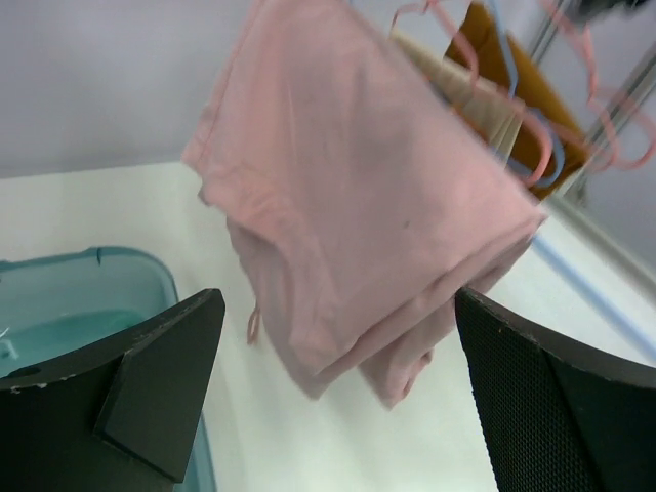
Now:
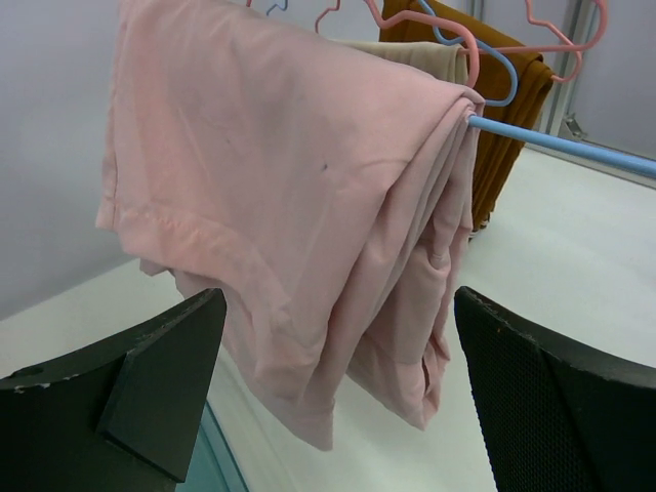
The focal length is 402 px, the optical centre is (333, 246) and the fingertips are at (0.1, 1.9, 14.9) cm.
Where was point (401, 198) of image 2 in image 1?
[456, 275]
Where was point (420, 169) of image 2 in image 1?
[479, 261]
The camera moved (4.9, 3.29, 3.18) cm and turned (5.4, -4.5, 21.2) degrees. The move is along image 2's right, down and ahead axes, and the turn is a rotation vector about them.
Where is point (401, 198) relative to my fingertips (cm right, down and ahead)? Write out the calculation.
In image 1: (456, 275)
Lens distortion: small
Without the rotation = (456, 275) rotated by (-5.4, 4.5, -21.2) degrees = (501, 260)
Parallax in x = 501 − 401 = 100 px
Pixels from centre = 501 − 333 = 168 px
Depth = (focal length × move right − pixels from centre × move ahead) / parallax = (402 × 4.9 − 168 × 3.18) / 100 = (1969.8 − 534.24) / 100 = 1435.56 / 100 = 14.4 cm
Right of the camera = (x − centre x) × depth / focal length = (401 − 333) × 14.4 / 402 = 2.4 cm
Down from the camera = (y − centre y) × depth / focal length = (198 − 246) × 14.4 / 402 = -1.7 cm
Offset = (right, down, depth) − fingertips = (2.4, -1.7, 14.4) − (0.1, 1.9, 14.9) = (2.3, -3.6, -0.5) cm
Is that point where the fingertips would close? no
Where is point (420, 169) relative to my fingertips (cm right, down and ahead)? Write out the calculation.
In image 1: (479, 261)
Lens distortion: small
Without the rotation = (479, 261) rotated by (-5.4, 4.5, -21.2) degrees = (518, 238)
Parallax in x = 518 − 420 = 98 px
Pixels from centre = 518 − 333 = 185 px
Depth = (focal length × move right − pixels from centre × move ahead) / parallax = (402 × 4.9 − 185 × 3.18) / 98 = (1969.8 − 588.3) / 98 = 1381.5 / 98 = 14.1 cm
Right of the camera = (x − centre x) × depth / focal length = (420 − 333) × 14.1 / 402 = 3.1 cm
Down from the camera = (y − centre y) × depth / focal length = (169 − 246) × 14.1 / 402 = -2.7 cm
Offset = (right, down, depth) − fingertips = (3.1, -2.7, 14.1) − (0.1, 1.9, 14.9) = (3.0, -4.6, -0.8) cm
Is that point where the fingertips would close? no
